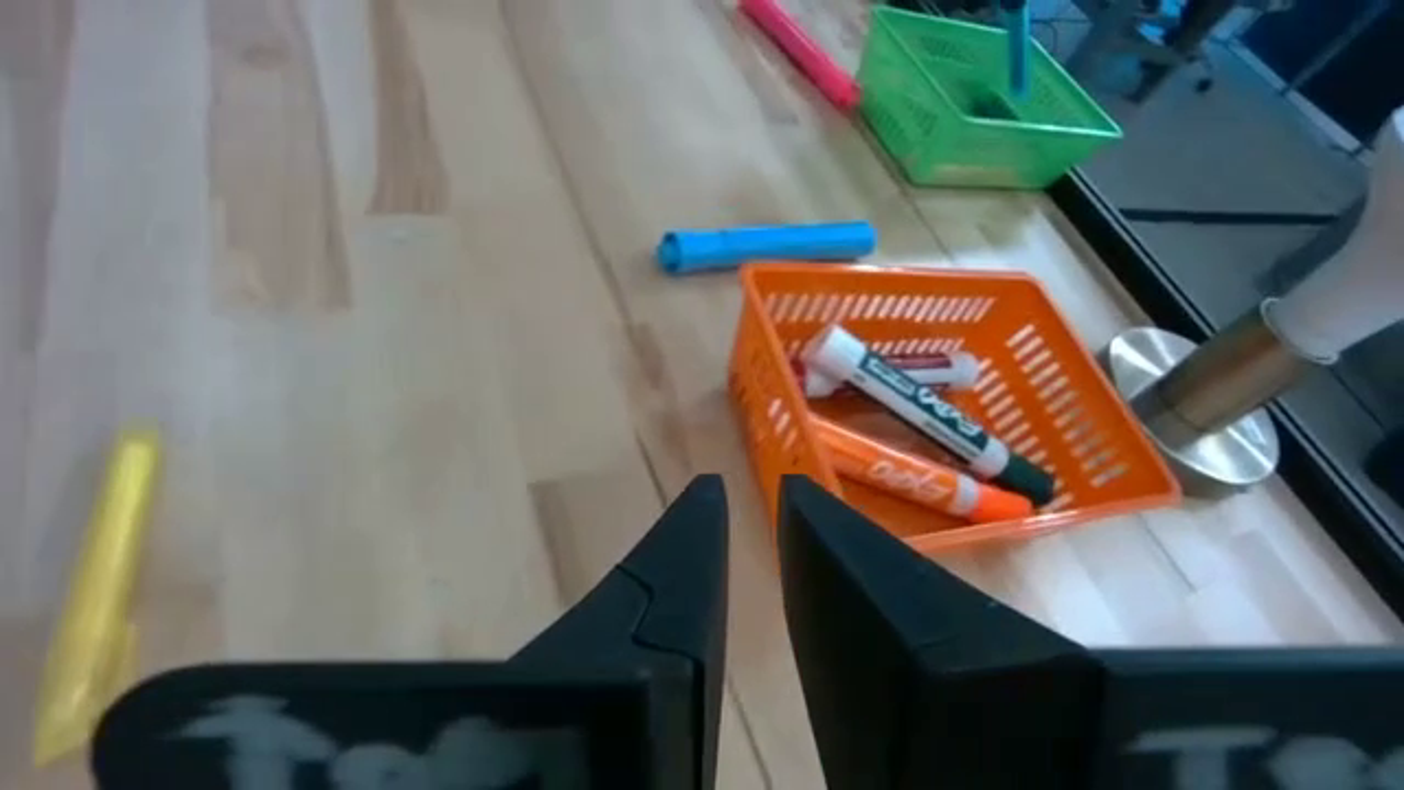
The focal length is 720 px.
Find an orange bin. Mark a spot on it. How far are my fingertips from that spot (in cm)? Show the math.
Where the fingertips would meet: pixel (767, 510), depth ≈ 10.9 cm
Orange bin: pixel (918, 310), depth ≈ 30.2 cm
Forward = object depth - fingertip depth = 30.2 - 10.9 = 19.3 cm
Right of the fingertips ≈ 8.3 cm
Down from the fingertips ≈ -5.2 cm
Distance = √(forward² + right² + down²) = √(19.3² + 8.3² + (-5.2)²) = 21.6 cm
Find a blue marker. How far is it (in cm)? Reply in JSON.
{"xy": [694, 251], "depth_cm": 31.4}
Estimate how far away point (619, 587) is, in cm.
7.1
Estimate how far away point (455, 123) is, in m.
0.332
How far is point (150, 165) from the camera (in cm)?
26.1
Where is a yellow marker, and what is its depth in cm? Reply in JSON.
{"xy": [95, 637], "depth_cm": 17.0}
